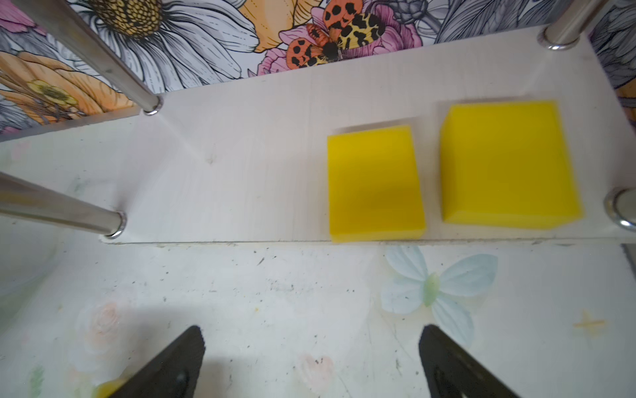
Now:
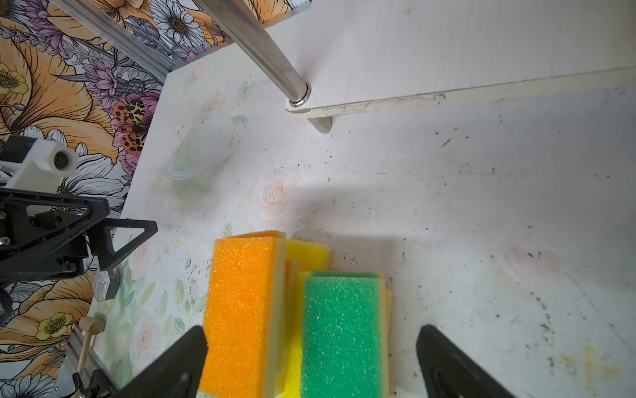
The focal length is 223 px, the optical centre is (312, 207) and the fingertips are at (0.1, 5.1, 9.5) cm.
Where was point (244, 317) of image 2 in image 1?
out of view
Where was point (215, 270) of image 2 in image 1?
out of view
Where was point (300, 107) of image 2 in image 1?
[115, 240]
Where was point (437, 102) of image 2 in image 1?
[233, 246]
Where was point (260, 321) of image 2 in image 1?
out of view
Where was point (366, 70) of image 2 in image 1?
[177, 210]
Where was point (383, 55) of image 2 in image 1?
[190, 198]
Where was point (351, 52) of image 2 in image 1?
[166, 189]
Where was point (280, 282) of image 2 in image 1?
out of view
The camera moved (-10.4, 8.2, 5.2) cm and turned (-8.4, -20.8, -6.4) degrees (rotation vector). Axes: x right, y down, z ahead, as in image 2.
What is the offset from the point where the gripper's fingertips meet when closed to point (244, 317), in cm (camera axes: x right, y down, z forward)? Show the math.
Same point in image 1: out of view, so can't triangulate
Depth by eye ≈ 17.5 cm
Right of the camera ≈ -5.3 cm
Down from the camera ≈ 8.0 cm
From the fingertips = (right, down, depth) - fingertips = (-5.3, 8.0, 17.5) - (0.1, 5.1, 9.5) = (-5.4, 2.9, 8.0) cm
Between the fingers? no
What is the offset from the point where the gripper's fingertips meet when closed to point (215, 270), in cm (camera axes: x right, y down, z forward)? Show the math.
Same point in image 1: out of view, so can't triangulate
Depth by eye ≈ 20.3 cm
Right of the camera ≈ -8.8 cm
Down from the camera ≈ 5.3 cm
From the fingertips = (right, down, depth) - fingertips = (-8.8, 5.3, 20.3) - (0.1, 5.1, 9.5) = (-8.9, 0.2, 10.8) cm
Between the fingers? no
